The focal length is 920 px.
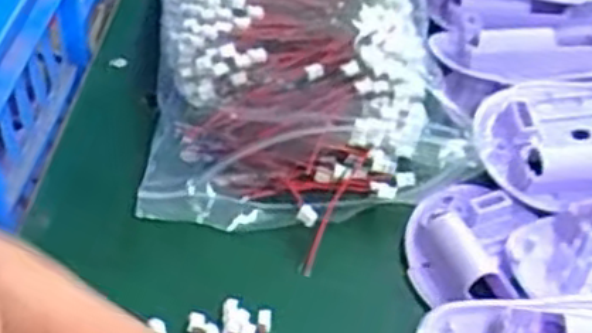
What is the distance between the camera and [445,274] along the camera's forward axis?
0.35 metres

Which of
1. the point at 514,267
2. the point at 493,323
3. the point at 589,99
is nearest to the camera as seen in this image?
the point at 493,323

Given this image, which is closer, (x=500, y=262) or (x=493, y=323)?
(x=493, y=323)

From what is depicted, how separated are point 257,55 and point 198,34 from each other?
2.7 cm

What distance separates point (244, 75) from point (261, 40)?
0.055ft

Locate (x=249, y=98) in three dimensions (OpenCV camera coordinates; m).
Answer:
(-0.020, -0.029, 0.400)

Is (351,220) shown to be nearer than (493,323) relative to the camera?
No

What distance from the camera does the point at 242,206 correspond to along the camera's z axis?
0.38 m

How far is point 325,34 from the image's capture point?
40.1cm

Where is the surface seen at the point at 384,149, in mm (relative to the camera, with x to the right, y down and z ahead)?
(36, -7, 384)

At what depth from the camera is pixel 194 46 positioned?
396mm

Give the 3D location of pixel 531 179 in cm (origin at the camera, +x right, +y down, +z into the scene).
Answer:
(9.1, 0.5, 36.5)

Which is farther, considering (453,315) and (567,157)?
(567,157)

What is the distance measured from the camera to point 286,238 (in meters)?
0.37

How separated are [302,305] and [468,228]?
0.07 meters

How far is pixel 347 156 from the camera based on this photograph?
0.39m

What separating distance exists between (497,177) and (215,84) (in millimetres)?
127

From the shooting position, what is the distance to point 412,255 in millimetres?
359

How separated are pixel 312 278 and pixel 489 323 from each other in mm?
73

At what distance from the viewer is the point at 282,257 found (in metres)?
0.37

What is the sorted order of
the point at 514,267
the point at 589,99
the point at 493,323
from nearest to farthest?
the point at 493,323
the point at 514,267
the point at 589,99

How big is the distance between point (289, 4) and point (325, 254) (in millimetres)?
117

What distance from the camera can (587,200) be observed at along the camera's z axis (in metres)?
0.36
